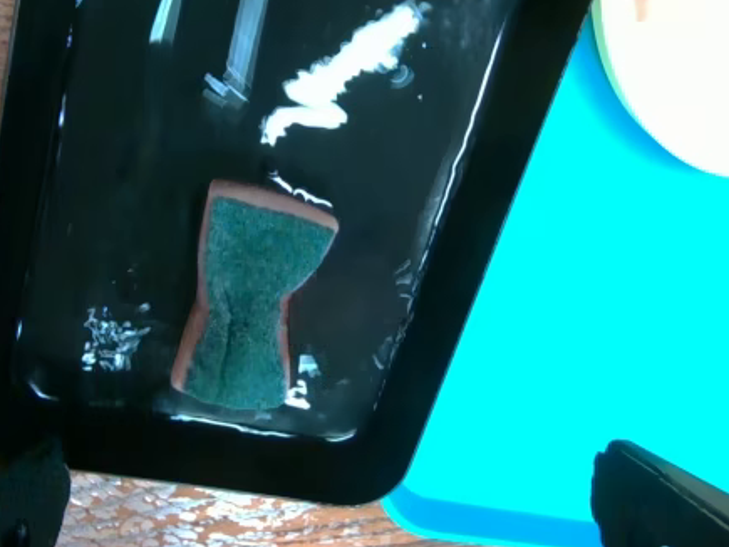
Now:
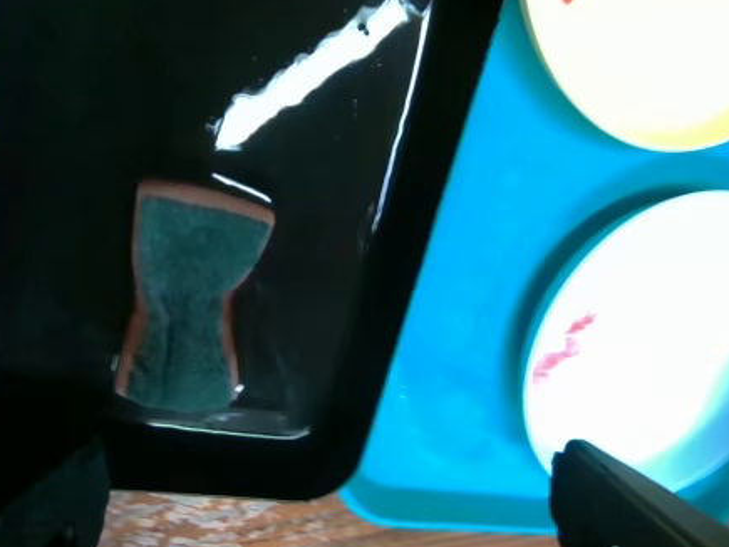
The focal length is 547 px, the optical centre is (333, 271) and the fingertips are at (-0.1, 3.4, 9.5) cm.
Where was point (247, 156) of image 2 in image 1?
[313, 163]
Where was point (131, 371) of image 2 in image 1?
[189, 367]
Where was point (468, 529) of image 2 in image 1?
[503, 545]
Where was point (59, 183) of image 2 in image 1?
[132, 180]
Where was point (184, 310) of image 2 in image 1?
[246, 310]
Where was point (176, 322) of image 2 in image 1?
[237, 322]
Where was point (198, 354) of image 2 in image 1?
[256, 355]
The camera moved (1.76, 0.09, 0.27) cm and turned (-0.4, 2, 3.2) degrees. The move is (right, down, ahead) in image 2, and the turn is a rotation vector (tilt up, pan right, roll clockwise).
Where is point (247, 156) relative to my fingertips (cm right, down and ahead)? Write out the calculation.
Same point in image 1: (313, 163)
Lens distortion: small
Corrected for the turn = (313, 163) rotated by (0.4, -2, -3.2) degrees = (288, 161)
Disparity in x = 288 - 247 = 41 px
Pixels from centre = 288 - 333 = -45 px
Depth = (focal length * move right - pixels from centre * move ahead) / disparity = (547 * 1.76 - (-45) * 0.27) / 41 = (962.72 - (-12.15)) / 41 = 974.87 / 41 = 23.8 cm
Right of the camera = (x - centre x) * depth / focal length = (247 - 333) * 23.8 / 547 = -3.7 cm
Down from the camera = (y - centre y) * depth / focal length = (156 - 271) * 23.8 / 547 = -5.0 cm
Offset = (right, down, depth) - fingertips = (-3.7, -5.0, 23.8) - (-0.1, 3.4, 9.5) = (-3.6, -8.4, 14.3) cm
Between the fingers? no
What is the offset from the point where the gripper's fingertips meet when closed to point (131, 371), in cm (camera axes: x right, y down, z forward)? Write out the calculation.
Same point in image 1: (189, 367)
Lens distortion: small
Corrected for the turn = (189, 367) rotated by (0.4, -2, -3.2) degrees = (174, 372)
Disparity in x = 174 - 131 = 43 px
Pixels from centre = 174 - 333 = -159 px
Depth = (focal length * move right - pixels from centre * move ahead) / disparity = (547 * 1.76 - (-159) * 0.27) / 43 = (962.72 - (-42.93)) / 43 = 1005.65 / 43 = 23.4 cm
Right of the camera = (x - centre x) * depth / focal length = (131 - 333) * 23.4 / 547 = -8.6 cm
Down from the camera = (y - centre y) * depth / focal length = (371 - 271) * 23.4 / 547 = 4.3 cm
Offset = (right, down, depth) - fingertips = (-8.6, 4.3, 23.4) - (-0.1, 3.4, 9.5) = (-8.5, 0.9, 13.9) cm
Between the fingers? no
